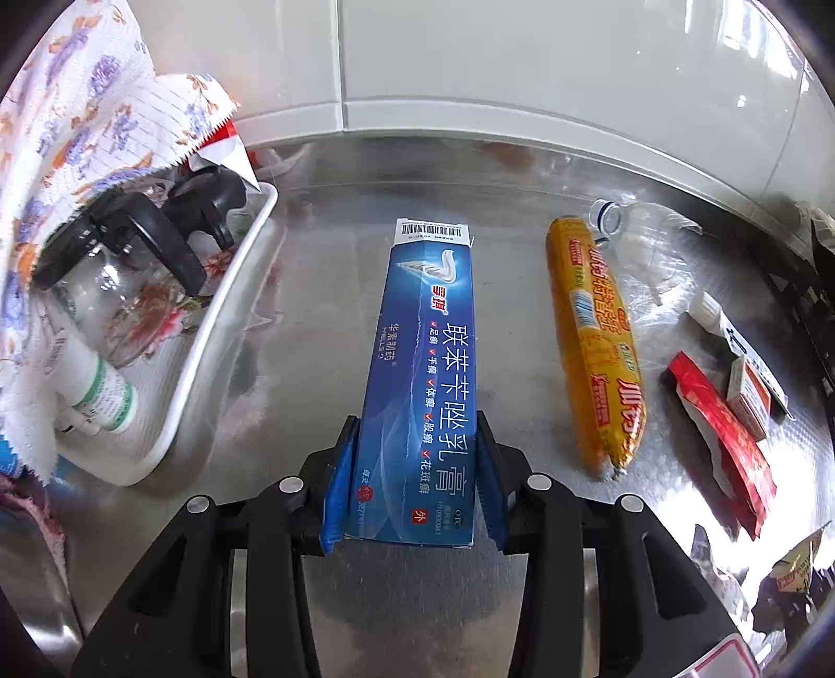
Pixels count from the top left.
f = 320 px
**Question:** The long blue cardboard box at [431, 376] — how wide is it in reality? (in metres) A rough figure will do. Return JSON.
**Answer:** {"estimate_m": 0.04}

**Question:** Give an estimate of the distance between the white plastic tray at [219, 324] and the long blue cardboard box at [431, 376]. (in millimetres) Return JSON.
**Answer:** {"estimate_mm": 141}

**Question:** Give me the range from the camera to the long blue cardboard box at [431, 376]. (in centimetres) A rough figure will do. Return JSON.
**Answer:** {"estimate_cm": 11}

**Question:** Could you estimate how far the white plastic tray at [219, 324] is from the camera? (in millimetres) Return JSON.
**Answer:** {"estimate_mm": 171}

